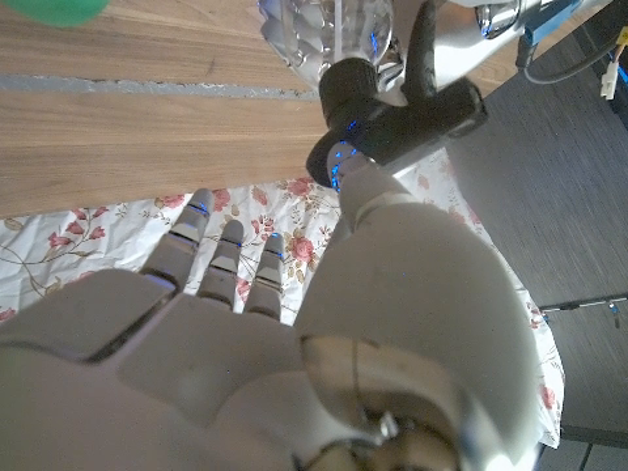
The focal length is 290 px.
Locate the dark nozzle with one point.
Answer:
(399, 111)

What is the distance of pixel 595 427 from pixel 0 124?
2541mm

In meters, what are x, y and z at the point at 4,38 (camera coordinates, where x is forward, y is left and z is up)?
(0.220, 0.241, 0.141)

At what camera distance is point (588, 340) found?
1.612 m

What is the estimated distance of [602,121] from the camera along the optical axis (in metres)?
1.464

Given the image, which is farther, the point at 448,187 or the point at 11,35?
the point at 448,187

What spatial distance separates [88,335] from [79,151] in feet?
1.327

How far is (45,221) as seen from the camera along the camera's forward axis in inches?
17.08

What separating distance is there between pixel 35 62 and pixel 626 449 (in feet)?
8.274

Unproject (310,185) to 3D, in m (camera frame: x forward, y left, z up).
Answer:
(0.730, 0.010, 0.114)

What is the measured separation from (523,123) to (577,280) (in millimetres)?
814

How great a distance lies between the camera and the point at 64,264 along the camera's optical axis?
429 millimetres

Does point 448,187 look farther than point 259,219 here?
Yes

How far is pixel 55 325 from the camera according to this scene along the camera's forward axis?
0.174ft

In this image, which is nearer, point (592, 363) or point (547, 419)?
point (547, 419)

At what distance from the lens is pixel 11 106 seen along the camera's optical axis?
0.267 metres

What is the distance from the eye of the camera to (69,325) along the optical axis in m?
0.054

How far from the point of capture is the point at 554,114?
1.572m
